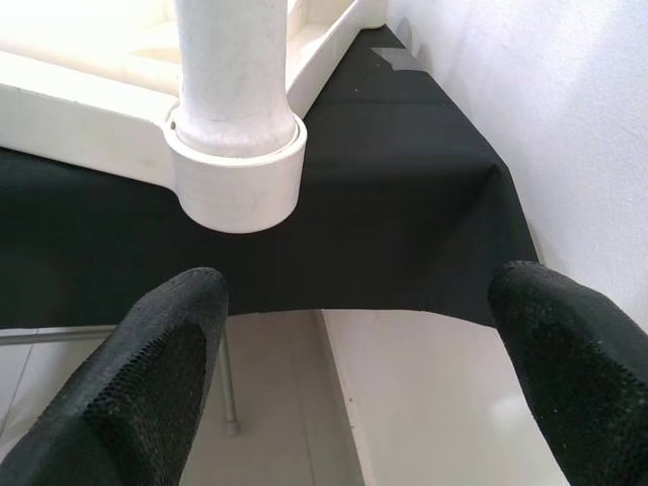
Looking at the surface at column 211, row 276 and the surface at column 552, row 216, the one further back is the surface at column 552, row 216.
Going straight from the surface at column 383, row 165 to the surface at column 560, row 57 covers 14 cm.
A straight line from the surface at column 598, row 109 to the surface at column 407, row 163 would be 12 cm long.
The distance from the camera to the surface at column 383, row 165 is 27 cm.
